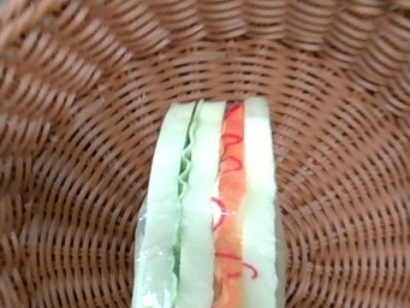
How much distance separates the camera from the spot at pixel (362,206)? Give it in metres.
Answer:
The camera is 0.235 metres from the spot at pixel (362,206).
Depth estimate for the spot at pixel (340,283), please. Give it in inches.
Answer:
9.4 inches or so.
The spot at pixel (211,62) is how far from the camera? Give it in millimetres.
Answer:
Close to 236 millimetres.
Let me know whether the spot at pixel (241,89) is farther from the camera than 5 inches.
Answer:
Yep.
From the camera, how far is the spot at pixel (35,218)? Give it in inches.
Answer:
It's 9.5 inches away.
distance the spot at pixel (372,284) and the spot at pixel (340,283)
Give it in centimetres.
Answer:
That's roughly 1.7 centimetres.
